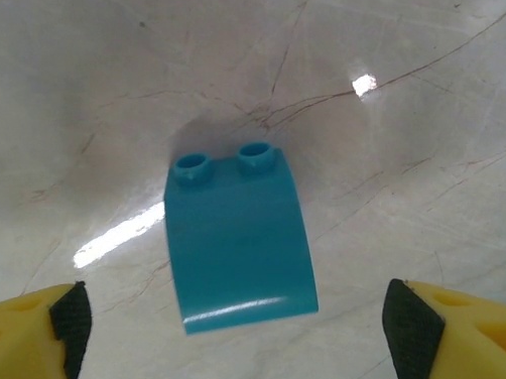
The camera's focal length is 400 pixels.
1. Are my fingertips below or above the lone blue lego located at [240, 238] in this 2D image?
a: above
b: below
b: below
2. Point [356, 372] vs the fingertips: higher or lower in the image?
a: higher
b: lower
b: lower
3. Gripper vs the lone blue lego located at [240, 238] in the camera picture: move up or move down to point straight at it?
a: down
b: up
b: up
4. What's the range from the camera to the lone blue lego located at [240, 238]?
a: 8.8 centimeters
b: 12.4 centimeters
a: 8.8 centimeters
